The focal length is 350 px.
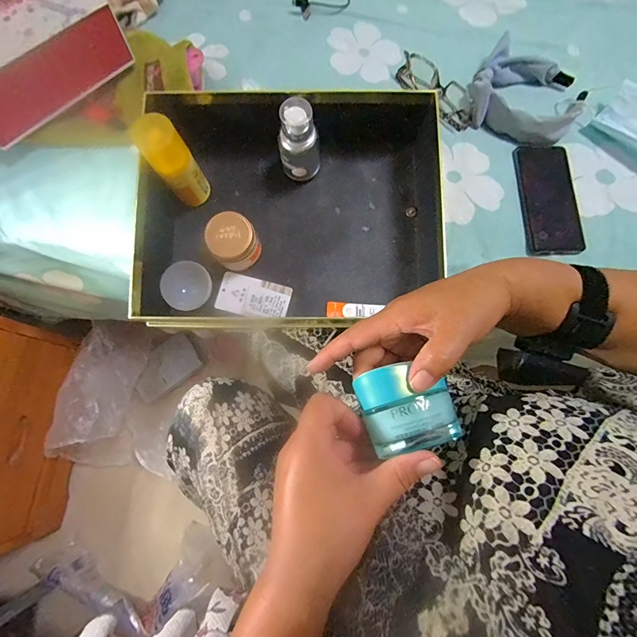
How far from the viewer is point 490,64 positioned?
19.31 inches

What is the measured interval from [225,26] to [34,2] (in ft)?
0.781

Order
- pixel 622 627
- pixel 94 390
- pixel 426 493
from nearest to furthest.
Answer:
pixel 622 627, pixel 426 493, pixel 94 390

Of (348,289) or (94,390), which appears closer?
(348,289)

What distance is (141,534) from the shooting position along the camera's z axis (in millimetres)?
805

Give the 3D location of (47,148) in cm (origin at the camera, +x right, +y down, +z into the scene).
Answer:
(-35.7, -22.4, 46.4)

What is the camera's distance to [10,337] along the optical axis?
2.068ft

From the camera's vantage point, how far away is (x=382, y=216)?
462mm

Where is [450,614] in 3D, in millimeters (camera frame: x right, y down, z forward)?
(71, 160, 191)

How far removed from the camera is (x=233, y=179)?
45.6 cm

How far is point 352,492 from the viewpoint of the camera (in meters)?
0.227

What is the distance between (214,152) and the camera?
0.437 metres

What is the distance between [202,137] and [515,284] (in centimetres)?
38.1

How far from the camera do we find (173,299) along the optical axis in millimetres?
424

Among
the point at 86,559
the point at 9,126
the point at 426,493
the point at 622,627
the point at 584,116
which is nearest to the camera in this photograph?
the point at 622,627

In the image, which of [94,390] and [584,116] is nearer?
[584,116]

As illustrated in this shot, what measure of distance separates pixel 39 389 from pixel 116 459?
0.234 meters

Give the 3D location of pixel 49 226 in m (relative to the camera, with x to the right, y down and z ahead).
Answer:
(-0.347, -0.118, 0.454)

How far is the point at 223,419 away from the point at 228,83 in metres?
0.467

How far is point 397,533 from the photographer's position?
24.9 centimetres

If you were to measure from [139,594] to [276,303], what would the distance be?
0.763m

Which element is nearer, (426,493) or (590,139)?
(426,493)

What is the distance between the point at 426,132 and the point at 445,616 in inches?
17.54
